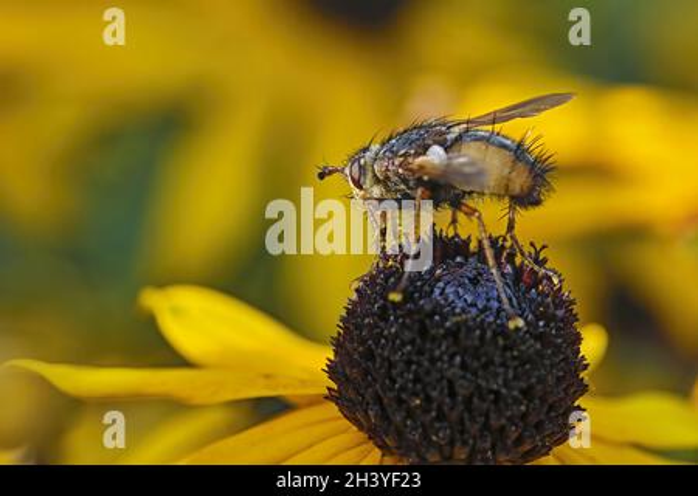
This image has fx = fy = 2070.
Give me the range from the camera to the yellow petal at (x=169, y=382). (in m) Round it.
~0.13 m.
